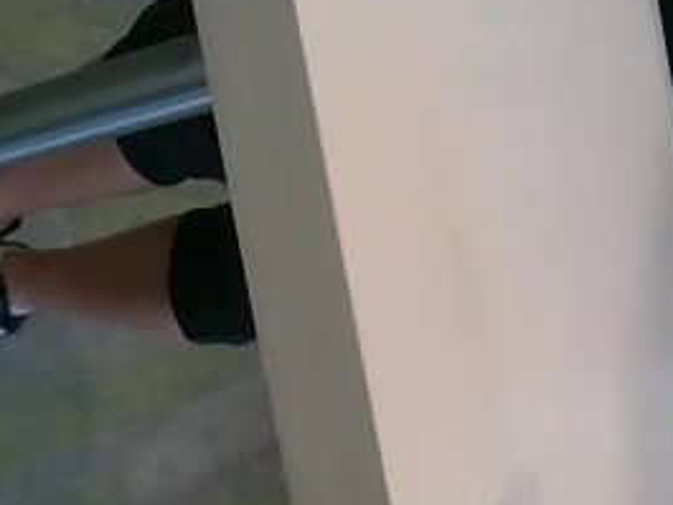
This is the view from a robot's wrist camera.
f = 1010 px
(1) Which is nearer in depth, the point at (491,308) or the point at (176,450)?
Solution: point at (491,308)
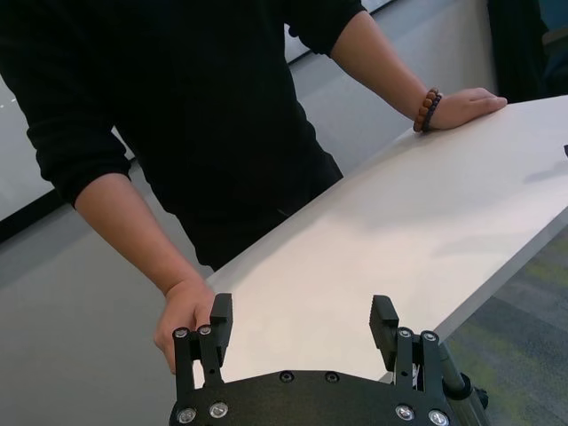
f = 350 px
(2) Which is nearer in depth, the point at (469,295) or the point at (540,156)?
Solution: point at (469,295)
